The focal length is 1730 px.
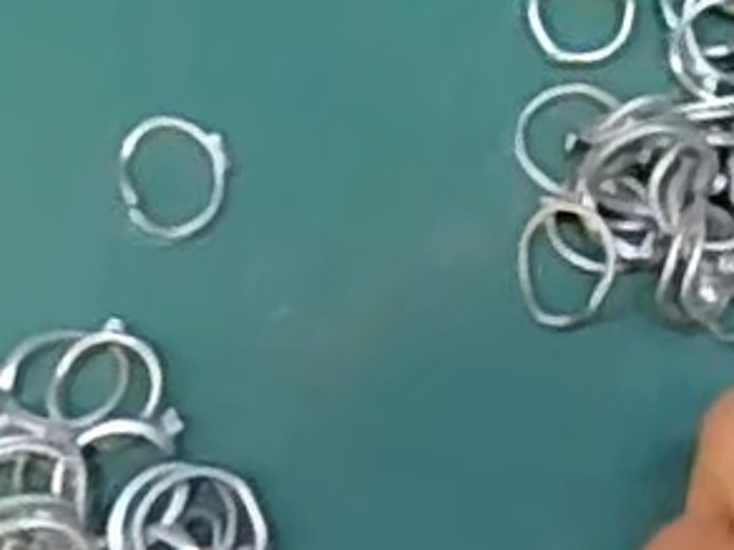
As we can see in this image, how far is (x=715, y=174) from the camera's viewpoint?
0.293 meters

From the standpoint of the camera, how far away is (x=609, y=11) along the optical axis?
313 mm

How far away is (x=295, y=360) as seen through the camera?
0.308 metres

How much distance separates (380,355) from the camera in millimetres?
306

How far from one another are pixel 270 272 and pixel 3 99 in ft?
0.193

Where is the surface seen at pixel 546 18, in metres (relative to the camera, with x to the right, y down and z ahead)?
(0.033, -0.047, 0.314)

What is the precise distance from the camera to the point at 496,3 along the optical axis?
1.038ft

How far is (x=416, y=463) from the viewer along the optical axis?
30.1cm

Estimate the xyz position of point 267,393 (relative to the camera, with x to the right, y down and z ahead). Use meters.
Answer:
(-0.017, 0.020, 0.307)

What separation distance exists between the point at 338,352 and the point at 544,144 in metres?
0.052

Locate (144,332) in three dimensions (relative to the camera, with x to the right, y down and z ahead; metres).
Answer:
(-0.038, 0.010, 0.307)

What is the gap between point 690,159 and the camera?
29.5cm

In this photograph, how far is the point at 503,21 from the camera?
1.036 ft

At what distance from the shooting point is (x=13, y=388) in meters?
0.302
